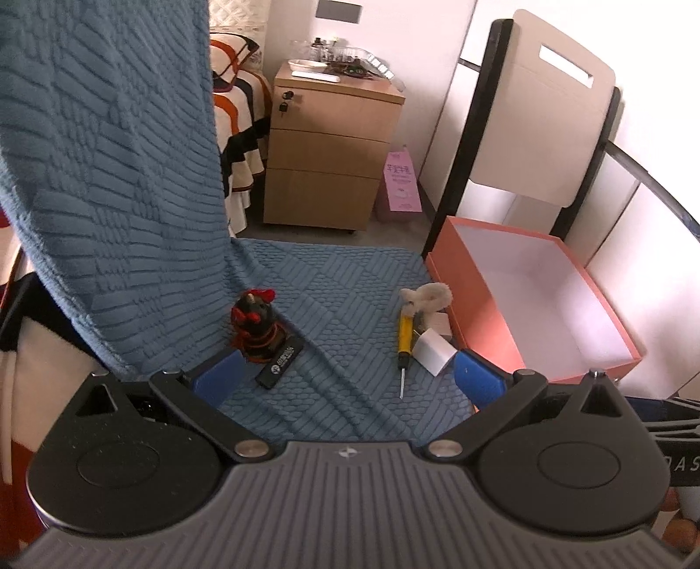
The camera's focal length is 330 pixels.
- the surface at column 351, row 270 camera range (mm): 584
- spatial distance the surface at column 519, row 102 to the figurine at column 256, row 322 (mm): 546
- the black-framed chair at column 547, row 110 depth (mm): 467
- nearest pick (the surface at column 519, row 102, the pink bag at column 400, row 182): surface at column 519, row 102
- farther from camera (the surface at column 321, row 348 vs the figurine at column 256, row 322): surface at column 321, row 348
